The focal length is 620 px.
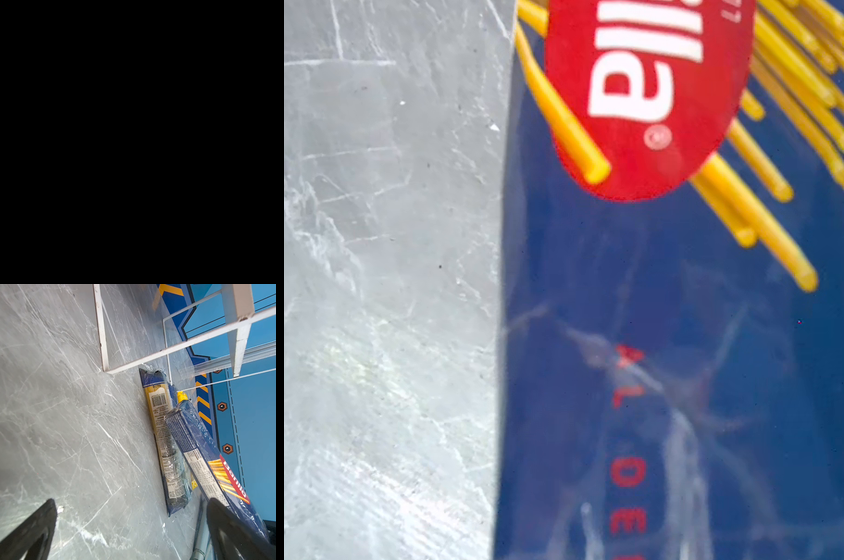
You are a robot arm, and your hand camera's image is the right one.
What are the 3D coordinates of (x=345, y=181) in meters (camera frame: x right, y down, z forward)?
(-0.075, -0.034, 0.259)

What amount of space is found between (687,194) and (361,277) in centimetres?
19.8

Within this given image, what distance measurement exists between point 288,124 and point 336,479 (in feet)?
0.41

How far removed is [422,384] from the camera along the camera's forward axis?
9.55 inches

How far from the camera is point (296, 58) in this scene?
0.27m

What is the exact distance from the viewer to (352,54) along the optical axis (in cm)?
26.4

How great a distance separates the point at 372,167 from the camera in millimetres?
257

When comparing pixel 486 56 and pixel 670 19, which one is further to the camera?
pixel 486 56

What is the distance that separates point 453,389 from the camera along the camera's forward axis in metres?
0.24

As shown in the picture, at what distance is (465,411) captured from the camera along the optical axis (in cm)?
23.7

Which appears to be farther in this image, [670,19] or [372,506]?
[372,506]

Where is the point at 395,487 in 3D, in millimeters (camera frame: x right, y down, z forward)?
(-54, 67, 242)

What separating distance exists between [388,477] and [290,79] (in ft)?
0.47

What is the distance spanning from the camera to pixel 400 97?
257 mm

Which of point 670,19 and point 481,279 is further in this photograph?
point 481,279

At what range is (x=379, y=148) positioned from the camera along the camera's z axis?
257 millimetres

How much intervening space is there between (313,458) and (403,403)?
36mm

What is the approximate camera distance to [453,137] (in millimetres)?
249

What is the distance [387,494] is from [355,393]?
3.5 cm

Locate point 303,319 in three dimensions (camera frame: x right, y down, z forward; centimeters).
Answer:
(-8.8, 1.3, 25.8)
